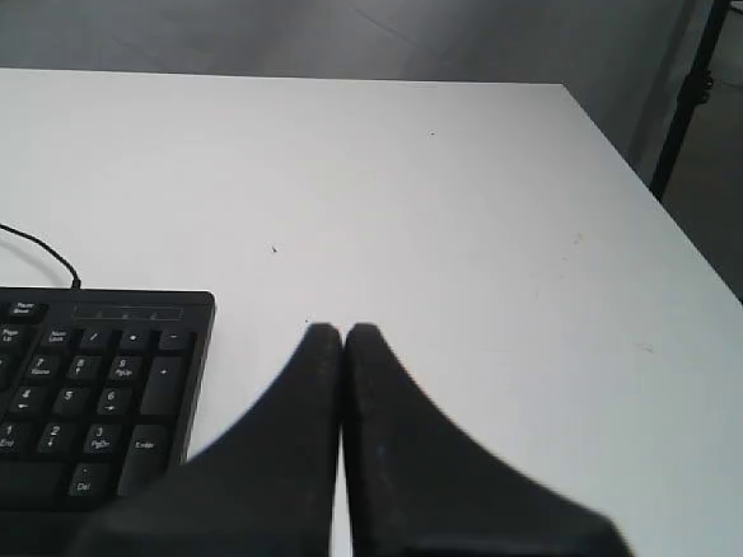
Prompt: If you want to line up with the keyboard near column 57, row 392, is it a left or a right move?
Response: Left, as far as I can tell.

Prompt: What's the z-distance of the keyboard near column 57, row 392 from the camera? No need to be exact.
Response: I'd say 0.30 meters.

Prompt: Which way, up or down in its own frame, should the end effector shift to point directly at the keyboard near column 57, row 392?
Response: Shift down.

